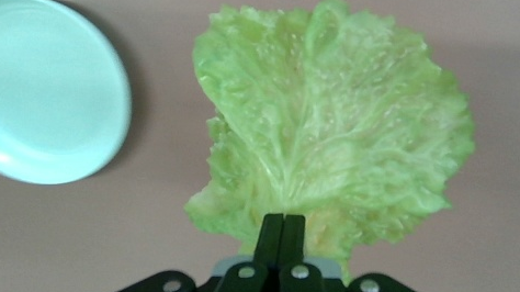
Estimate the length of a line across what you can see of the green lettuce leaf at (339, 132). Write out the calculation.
True size ≈ 10.5 cm
Edge pixels: (208, 126), (472, 139)
Size in the image = √((472 − 208)² + (139 − 126)²) = 264 px
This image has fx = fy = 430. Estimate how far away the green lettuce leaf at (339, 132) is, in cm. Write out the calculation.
Depth = focal length × true size ÷ size in the image = 430 × 10.5 ÷ 264 = 17.1 cm
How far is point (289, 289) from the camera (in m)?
0.110
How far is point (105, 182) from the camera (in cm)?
47.5
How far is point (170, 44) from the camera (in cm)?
42.9
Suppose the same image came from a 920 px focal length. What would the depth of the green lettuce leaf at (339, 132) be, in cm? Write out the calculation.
Depth = focal length × true size ÷ size in the image = 920 × 10.5 ÷ 264 = 36.6 cm
